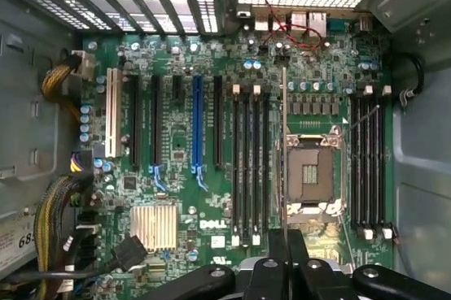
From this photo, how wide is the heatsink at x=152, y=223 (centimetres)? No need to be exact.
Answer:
Probably around 4 cm.
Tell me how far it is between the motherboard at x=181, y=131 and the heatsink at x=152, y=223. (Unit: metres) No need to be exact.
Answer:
Looks like 0.10 m.
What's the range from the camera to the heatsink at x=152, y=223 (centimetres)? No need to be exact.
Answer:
Depth: 32 cm.
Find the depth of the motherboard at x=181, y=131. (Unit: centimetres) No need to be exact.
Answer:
The motherboard at x=181, y=131 sits about 33 cm away.
